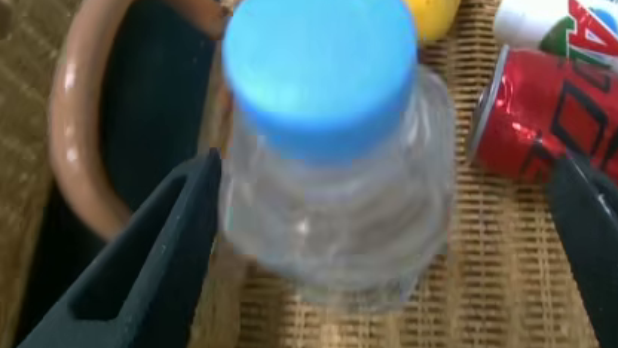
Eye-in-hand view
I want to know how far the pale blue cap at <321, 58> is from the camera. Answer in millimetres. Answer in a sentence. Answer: The pale blue cap at <321, 58> appears at a camera distance of 78 mm.
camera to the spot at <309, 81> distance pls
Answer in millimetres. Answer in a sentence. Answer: The z-distance from the camera to the spot at <309, 81> is 76 mm.
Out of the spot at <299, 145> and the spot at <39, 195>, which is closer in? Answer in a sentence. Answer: Of the spot at <299, 145> and the spot at <39, 195>, the lower depth value goes to the spot at <299, 145>.
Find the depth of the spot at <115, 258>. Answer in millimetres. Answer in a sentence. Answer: The camera depth at the spot at <115, 258> is 95 mm.
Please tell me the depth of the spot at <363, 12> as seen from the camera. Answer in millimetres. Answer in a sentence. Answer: Relative to the camera, the spot at <363, 12> sits at a depth of 80 mm.
